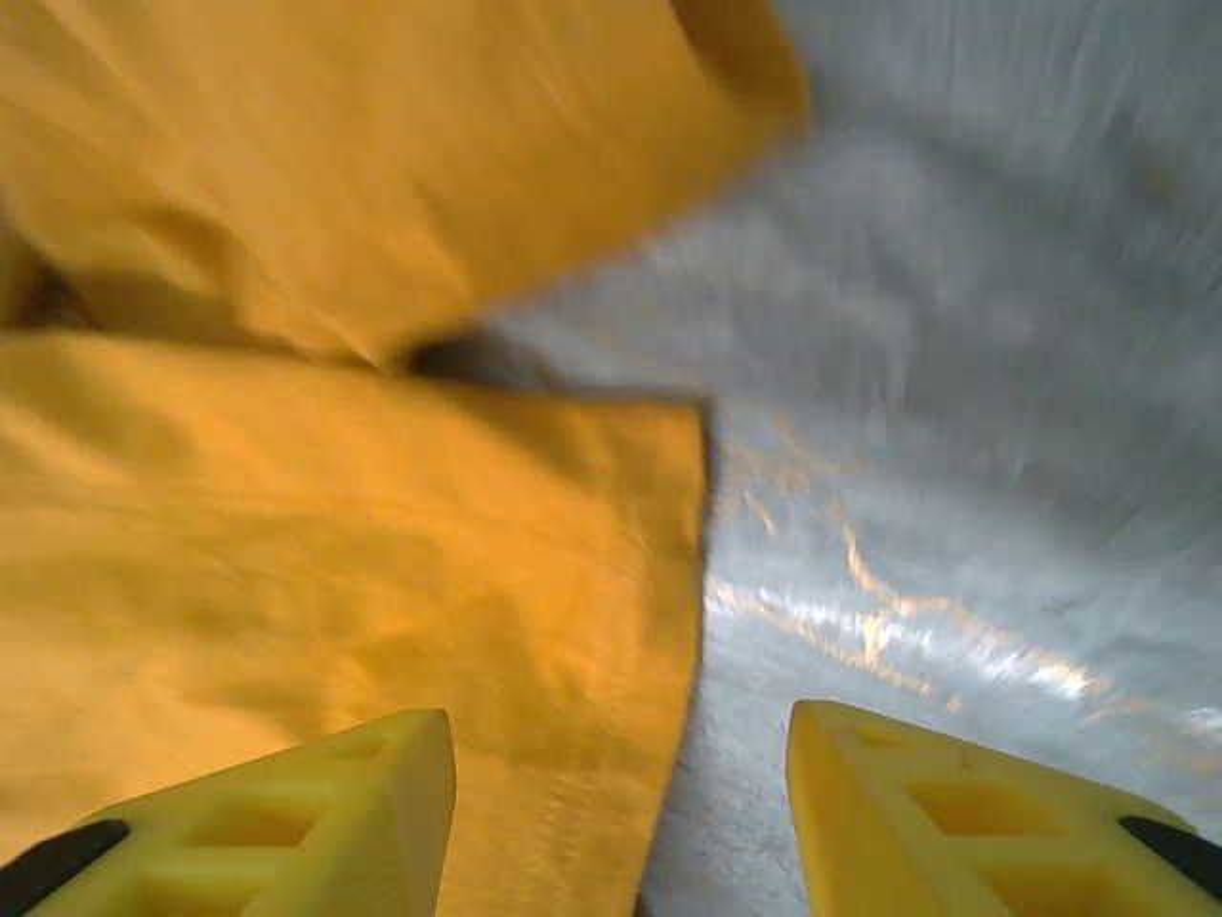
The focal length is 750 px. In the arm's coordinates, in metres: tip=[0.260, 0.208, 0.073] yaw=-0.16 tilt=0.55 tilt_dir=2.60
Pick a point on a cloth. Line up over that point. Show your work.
Cloth: pixel (270, 549)
Spot straight below the gripper: (769, 578)
Error right in the image ~ -0.113 m
Error up in the image ~ -0.005 m, ignoring height (the point only appears above the landing spot because of the viewpoint)
Image right, in the arm's axes = (cos(yaw), sin(yaw)) = (cos(-0.16), sin(-0.16)) = (0.987, -0.159)
Image up, in the arm's axes = (-sin(yaw), cos(yaw)) = (0.159, 0.987)
Move = error right * image right + error up * image up = -0.113 * (0.987, -0.159) + (-0.005) * (0.159, 0.987) = (-0.112, 0.013) m
Goal = tip + move = (0.260, 0.208) + (-0.112, 0.013) = (0.148, 0.221) m
Length of the move = sqrt((-0.112)**2 + 0.013**2) = 0.113 m
Lined up to begin with (within 0.02 m)? 0.113 >= 0.02, so no
